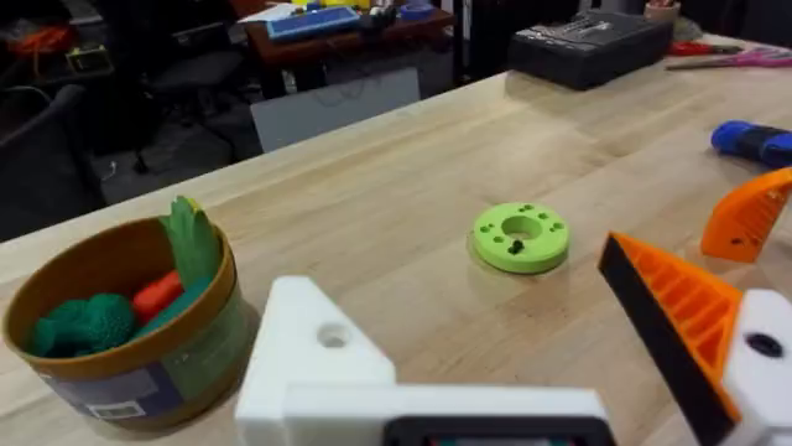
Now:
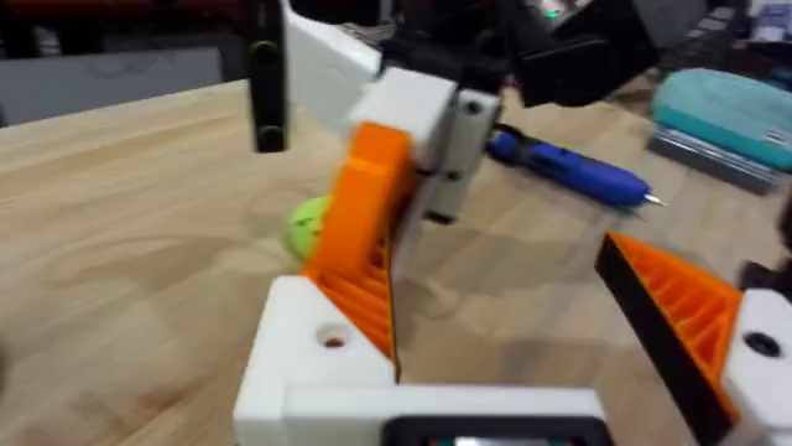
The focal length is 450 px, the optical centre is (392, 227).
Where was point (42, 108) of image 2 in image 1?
[285, 136]
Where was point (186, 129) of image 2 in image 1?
[387, 146]
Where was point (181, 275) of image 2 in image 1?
[381, 273]
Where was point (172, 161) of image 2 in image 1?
[376, 175]
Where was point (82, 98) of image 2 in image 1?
[311, 125]
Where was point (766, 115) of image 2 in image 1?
out of view
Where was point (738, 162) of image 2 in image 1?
out of view
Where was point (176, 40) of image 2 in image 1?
[382, 66]
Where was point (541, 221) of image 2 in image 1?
[781, 226]
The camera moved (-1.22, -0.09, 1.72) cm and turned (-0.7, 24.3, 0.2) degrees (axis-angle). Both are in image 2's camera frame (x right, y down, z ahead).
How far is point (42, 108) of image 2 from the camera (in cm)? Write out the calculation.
Match in image 1: (285, 136)
Lens distortion: small
Corrected for the turn = (285, 136) rotated by (0.7, -24.3, -0.2) degrees = (43, 109)
Shift in x = 43 - 42 = 1 px, too small to triangulate
Depth: about 127.6 cm
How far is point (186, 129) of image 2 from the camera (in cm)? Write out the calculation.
Match in image 1: (387, 146)
Lens distortion: small
Corrected for the turn = (387, 146) rotated by (0.7, -24.3, -0.2) degrees = (182, 132)
Shift in x = 182 - 186 = -4 px, too small to triangulate
Depth: about 54.7 cm
